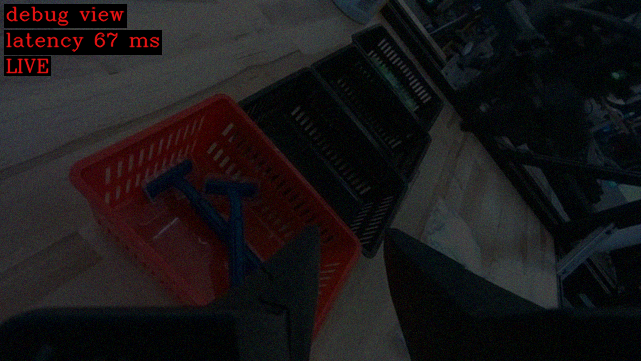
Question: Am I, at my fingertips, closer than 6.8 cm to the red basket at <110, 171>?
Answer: No

